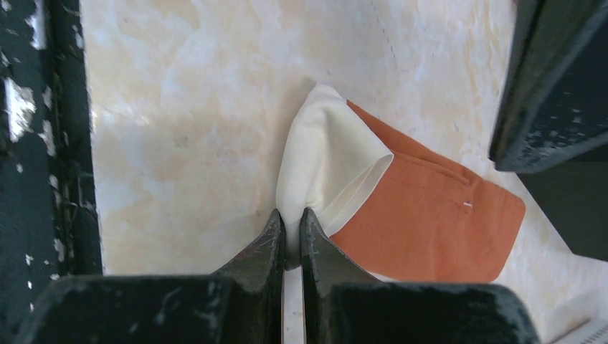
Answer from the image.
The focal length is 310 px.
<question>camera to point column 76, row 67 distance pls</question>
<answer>about 10.6 centimetres</answer>
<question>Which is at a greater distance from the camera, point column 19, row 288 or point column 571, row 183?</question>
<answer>point column 571, row 183</answer>
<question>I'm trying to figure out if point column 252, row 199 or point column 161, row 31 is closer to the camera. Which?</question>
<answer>point column 161, row 31</answer>
